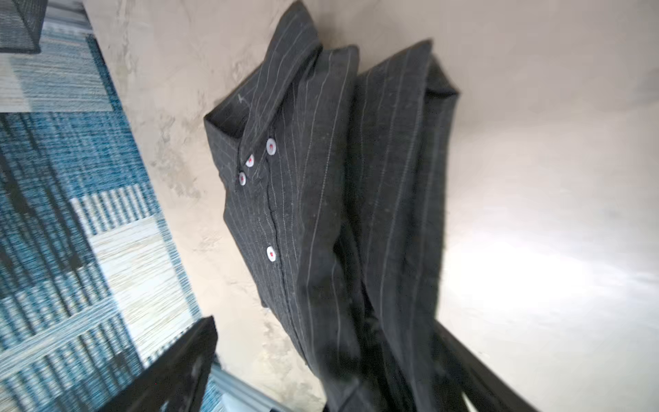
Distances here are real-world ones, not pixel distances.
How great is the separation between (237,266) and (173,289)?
28.6 centimetres

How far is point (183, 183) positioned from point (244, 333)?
26.1cm

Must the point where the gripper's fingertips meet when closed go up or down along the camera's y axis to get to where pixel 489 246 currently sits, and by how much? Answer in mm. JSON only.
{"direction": "up", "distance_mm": 20}

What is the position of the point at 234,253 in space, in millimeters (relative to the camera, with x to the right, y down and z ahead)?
(-122, 75, 343)

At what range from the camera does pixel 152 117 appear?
1.182 ft

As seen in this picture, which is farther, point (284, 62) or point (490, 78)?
point (284, 62)

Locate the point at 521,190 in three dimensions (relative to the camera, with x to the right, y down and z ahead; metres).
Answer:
(0.125, -0.005, 0.140)

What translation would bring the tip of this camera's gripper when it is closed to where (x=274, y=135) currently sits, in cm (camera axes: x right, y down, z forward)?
(-3.4, -10.0, 9.4)

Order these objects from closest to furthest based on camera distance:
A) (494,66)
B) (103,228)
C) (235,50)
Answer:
(494,66) → (235,50) → (103,228)

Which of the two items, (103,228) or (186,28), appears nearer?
(186,28)

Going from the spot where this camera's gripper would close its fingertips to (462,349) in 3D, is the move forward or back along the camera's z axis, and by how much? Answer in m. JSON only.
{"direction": "back", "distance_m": 0.019}

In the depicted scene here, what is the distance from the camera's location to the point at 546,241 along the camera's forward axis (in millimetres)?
141

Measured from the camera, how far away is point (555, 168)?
0.129m

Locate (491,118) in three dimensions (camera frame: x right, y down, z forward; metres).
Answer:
(0.105, -0.045, 0.138)

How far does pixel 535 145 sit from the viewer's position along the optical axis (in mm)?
130

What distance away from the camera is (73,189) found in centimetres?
40.8

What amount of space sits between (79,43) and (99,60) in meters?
0.034

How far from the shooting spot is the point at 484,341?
18.0 cm

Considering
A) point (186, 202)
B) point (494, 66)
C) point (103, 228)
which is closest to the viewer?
point (494, 66)

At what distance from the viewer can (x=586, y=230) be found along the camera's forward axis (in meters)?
0.130

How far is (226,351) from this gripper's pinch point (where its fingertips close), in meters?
0.485

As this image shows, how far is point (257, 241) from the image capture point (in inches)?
9.52

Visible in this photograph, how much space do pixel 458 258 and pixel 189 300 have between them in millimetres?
585

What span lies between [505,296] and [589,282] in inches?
1.68

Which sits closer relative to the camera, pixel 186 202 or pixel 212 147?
pixel 212 147

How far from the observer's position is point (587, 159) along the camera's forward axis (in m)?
0.121

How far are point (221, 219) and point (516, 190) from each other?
0.328 metres
